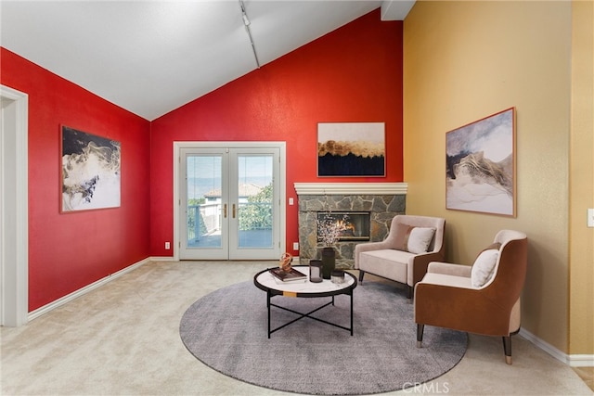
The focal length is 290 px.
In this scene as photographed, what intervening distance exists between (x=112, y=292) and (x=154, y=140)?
9.06 feet

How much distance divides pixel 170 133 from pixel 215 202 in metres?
1.50

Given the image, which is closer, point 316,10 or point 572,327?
point 572,327

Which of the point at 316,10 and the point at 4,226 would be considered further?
the point at 316,10

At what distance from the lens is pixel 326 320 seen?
2824mm

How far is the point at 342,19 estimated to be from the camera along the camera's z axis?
4.95 meters

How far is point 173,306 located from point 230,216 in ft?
7.31

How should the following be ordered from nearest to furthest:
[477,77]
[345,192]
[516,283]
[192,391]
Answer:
[192,391], [516,283], [477,77], [345,192]

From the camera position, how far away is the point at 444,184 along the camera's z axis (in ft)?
12.7

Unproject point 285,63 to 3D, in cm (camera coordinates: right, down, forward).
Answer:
(-21, -240, 520)

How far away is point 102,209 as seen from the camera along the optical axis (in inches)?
158

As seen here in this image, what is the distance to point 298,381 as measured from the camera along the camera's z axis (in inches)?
75.5

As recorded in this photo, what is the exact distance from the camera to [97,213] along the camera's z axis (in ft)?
12.9

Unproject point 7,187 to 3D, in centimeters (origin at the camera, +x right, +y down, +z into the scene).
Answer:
(-271, -10, 273)

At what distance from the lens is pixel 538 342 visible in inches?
93.4

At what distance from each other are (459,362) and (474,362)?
0.37 feet

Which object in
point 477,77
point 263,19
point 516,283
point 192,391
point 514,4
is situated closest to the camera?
point 192,391

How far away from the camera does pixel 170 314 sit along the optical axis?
2.99 metres

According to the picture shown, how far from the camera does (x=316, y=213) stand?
5008 mm

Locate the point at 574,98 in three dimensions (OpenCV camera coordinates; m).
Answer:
(2.02, -0.72, 2.12)

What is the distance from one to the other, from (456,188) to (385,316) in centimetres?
180

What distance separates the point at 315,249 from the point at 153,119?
3.71m

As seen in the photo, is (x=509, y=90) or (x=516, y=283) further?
(x=509, y=90)
